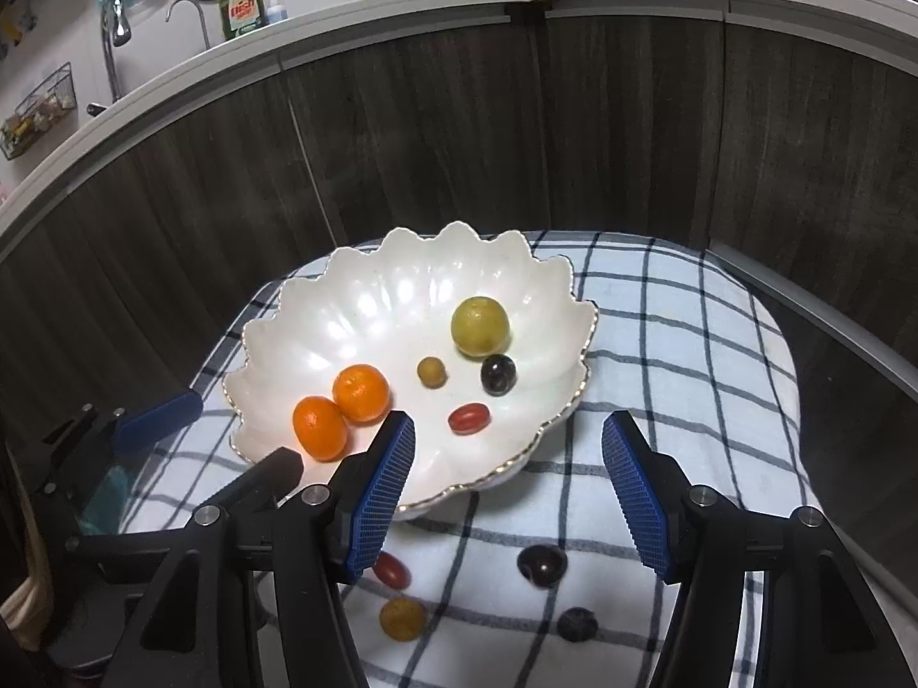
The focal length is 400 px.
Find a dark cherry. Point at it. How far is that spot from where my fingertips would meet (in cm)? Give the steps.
Where the fingertips would meet: pixel (512, 420), depth: about 12.9 cm
Dark cherry: pixel (497, 368), depth: about 28.2 cm
Forward = object depth - fingertip depth = 28.2 - 12.9 = 15.3 cm
Right of the fingertips: about -0.9 cm
Down from the fingertips: about 0.4 cm
Total distance = sqrt(forward^2 + right^2 + down^2) = sqrt(15.3^2 + (-0.9)^2 + 0.4^2) = 15.3 cm
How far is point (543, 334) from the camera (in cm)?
30.8
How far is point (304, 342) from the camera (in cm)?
32.6
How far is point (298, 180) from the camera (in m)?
0.52
